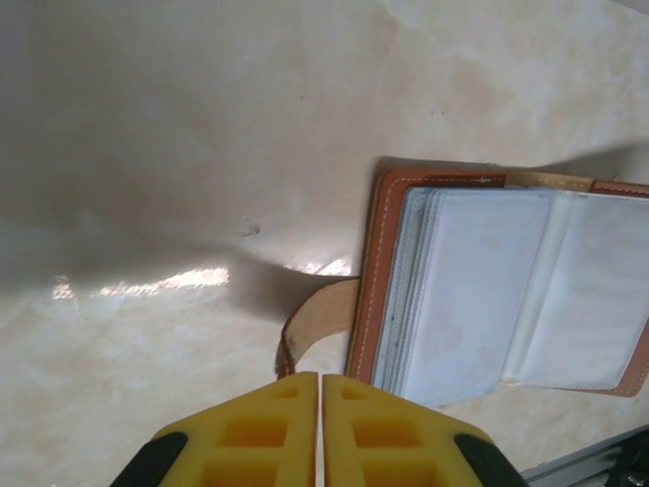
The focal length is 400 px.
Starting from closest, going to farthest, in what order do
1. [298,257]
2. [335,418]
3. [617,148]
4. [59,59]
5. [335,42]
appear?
[335,418]
[59,59]
[335,42]
[298,257]
[617,148]

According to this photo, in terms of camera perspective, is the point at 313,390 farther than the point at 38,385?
No

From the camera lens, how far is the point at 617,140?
178 mm

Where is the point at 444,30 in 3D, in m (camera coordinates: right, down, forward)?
(0.040, -0.069, 0.126)

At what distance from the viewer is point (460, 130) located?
5.60 inches

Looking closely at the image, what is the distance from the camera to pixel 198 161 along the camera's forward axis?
0.110 metres

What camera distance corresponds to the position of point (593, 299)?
17.8 centimetres

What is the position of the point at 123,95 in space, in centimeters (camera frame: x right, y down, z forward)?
(-4.8, -3.7, 9.8)

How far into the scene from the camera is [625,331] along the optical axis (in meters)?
0.184

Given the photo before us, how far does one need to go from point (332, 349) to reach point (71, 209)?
0.101m

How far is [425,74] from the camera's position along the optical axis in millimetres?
128

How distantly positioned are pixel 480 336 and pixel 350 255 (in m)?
0.071

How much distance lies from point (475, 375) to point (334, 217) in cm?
10.1

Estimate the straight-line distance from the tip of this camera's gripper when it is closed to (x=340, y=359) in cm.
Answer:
6.7

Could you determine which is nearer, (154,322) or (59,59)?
(59,59)

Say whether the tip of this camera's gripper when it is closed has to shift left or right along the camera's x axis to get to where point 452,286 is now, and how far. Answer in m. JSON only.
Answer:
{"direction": "right", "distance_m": 0.050}

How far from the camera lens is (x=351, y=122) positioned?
12.4 cm

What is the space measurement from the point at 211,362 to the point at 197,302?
2.4cm

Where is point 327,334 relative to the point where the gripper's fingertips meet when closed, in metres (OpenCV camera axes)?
(0.003, -0.002, 0.055)

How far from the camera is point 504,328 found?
0.171m

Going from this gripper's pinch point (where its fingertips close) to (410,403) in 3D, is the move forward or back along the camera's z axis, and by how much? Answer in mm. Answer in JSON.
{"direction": "back", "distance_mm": 19}

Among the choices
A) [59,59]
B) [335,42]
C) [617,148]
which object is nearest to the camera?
[59,59]

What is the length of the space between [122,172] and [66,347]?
54mm

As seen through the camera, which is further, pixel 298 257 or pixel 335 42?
pixel 298 257

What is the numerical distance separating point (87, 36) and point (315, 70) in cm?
5.7

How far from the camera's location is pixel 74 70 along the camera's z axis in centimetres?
9.2

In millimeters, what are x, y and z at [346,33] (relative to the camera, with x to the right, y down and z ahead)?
(8, -61, 114)
